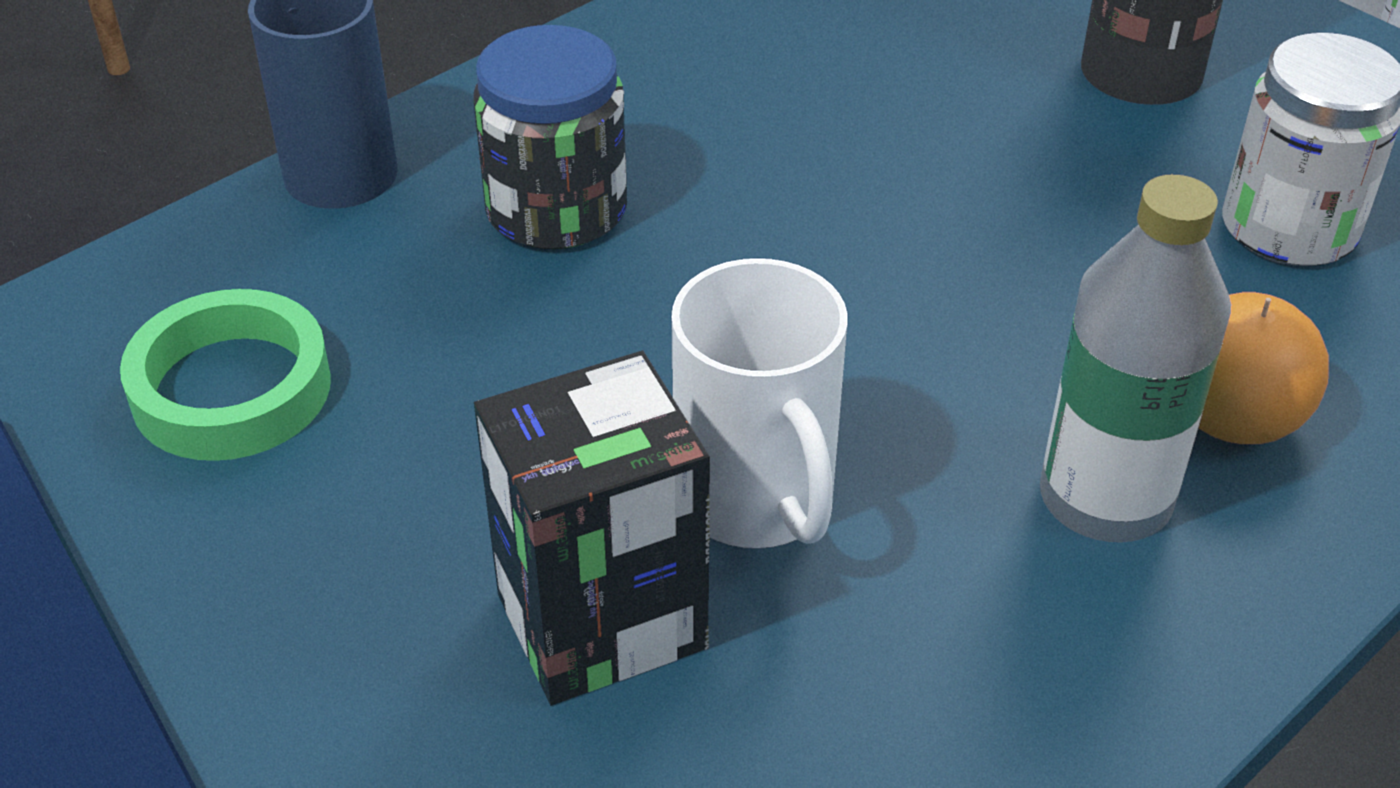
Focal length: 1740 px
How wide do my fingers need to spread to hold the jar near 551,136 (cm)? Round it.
8 cm
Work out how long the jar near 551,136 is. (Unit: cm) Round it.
12 cm
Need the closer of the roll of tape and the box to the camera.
the box
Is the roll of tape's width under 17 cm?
yes
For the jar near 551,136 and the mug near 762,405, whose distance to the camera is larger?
the jar
